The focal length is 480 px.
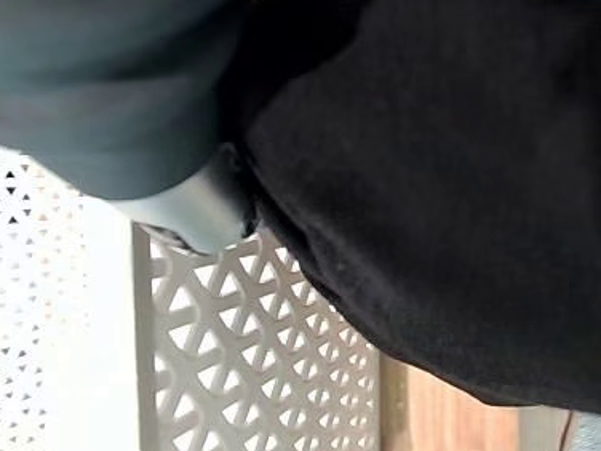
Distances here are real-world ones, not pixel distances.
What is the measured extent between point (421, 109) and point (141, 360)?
0.092 metres

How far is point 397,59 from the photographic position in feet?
0.213

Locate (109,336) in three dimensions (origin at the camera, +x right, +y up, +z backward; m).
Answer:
(-0.044, -0.026, -0.121)

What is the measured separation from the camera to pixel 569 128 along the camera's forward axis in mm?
59

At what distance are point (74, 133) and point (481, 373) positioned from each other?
0.071 m

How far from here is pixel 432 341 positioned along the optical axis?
0.081 metres

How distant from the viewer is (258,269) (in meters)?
0.143

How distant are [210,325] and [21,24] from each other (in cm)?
9.7

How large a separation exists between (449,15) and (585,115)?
2.2 cm

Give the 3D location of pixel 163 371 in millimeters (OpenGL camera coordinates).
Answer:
(-33, -36, -127)

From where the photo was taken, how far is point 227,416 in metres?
0.144

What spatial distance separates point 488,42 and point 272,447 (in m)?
0.138

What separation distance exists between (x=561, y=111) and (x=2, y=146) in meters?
0.075

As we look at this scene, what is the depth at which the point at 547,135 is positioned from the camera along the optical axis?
0.060 meters

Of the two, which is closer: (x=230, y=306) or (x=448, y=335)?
(x=448, y=335)

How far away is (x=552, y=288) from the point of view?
68mm

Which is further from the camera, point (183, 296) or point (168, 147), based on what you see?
point (183, 296)

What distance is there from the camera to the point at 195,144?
0.074 meters

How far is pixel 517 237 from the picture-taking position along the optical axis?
0.066 m

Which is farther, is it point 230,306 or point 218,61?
point 230,306

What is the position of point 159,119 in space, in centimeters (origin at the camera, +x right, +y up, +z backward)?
(-1.8, 1.4, -6.4)
